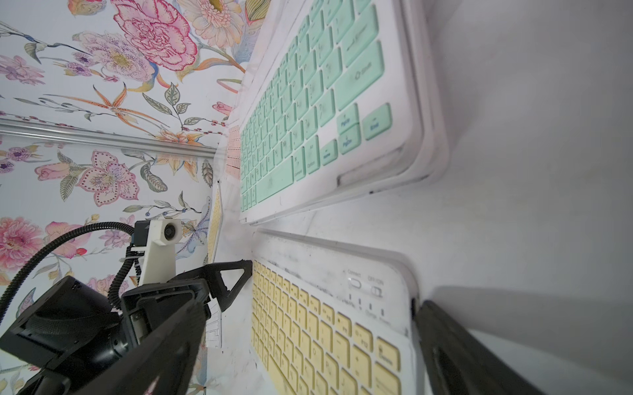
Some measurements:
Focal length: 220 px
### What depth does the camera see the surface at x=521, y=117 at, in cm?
I'd estimate 7.3 cm.

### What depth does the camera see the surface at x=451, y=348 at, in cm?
I'd estimate 7.5 cm.

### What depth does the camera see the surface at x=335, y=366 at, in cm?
I'd estimate 13.4 cm.

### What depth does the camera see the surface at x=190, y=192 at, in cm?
I'd estimate 81.2 cm.

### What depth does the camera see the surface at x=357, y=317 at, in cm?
I'd estimate 12.1 cm.

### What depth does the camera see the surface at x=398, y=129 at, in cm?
I'd estimate 7.8 cm.

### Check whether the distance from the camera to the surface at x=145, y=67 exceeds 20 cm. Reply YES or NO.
YES.

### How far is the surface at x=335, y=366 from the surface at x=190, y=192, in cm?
Approximately 82.1 cm.

